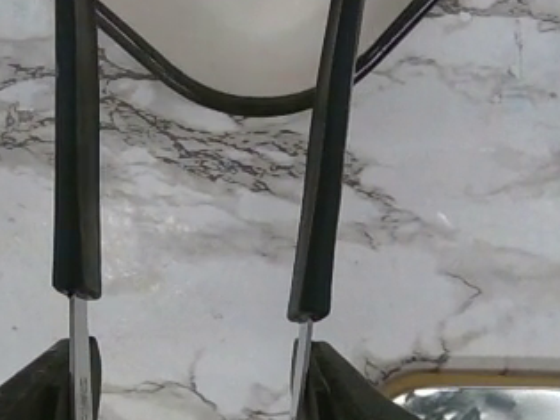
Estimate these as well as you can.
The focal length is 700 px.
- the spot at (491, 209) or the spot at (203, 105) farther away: the spot at (491, 209)
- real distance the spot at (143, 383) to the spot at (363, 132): 124mm
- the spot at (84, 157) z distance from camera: 121mm
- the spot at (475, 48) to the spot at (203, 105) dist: 85mm
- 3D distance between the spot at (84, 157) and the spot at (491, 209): 158mm
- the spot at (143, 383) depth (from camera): 260mm
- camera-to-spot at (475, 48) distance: 221mm
